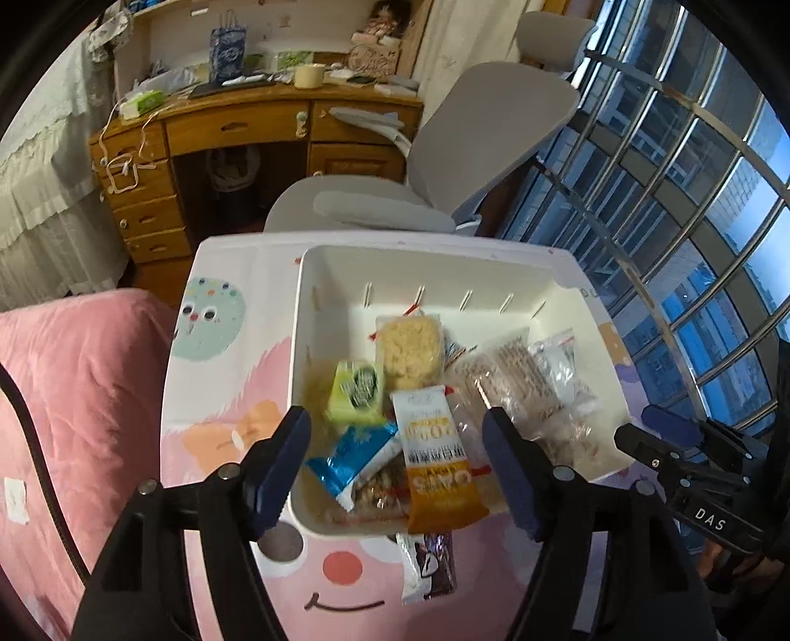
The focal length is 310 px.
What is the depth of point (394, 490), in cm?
21.0
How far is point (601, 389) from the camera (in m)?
0.274
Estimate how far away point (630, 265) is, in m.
0.469
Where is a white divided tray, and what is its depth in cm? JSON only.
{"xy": [481, 299], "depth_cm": 36.3}
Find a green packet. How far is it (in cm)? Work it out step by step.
Pixel: (358, 388)
Opposite edges: (331, 393), (383, 393)
Apparent span = 383 - 331 = 52 px
Actual span ~ 4.1 cm
Distance = focal length * actual span / apparent span = 310 * 4.1 / 52 = 24.4 cm
